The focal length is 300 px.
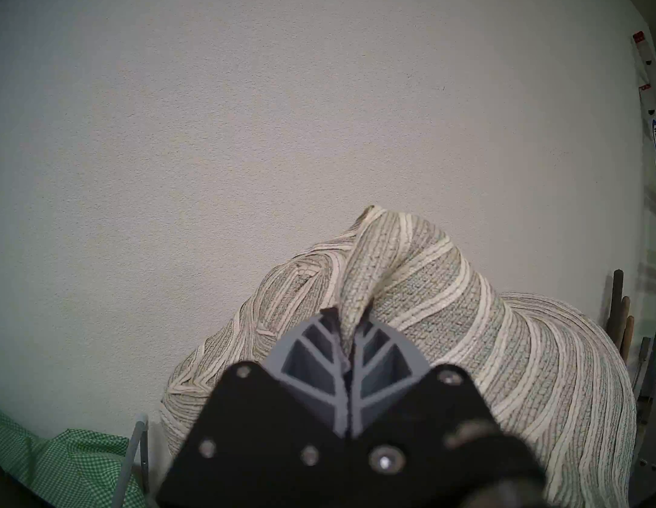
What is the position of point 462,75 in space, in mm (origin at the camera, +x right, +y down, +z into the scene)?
(320, -425, 625)

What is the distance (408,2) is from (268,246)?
24.80 inches

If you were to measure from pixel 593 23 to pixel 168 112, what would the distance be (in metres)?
1.550

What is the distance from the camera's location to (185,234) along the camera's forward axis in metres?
0.483

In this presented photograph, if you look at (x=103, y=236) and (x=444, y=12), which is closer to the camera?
(x=103, y=236)

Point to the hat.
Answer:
(444,317)

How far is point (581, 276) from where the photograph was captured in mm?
812

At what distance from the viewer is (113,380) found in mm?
460

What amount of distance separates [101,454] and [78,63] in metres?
0.663

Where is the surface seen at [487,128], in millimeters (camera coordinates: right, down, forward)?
(390, -305, 655)

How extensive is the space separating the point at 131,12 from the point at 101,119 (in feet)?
0.681

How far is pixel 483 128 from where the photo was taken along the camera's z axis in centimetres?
65.1

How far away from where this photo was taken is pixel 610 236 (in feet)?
2.833

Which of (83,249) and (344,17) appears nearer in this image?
(83,249)

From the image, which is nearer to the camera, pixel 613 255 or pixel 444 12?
pixel 444 12

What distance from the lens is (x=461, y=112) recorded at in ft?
2.061

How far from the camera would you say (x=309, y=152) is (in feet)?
1.752

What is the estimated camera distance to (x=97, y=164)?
0.430 m
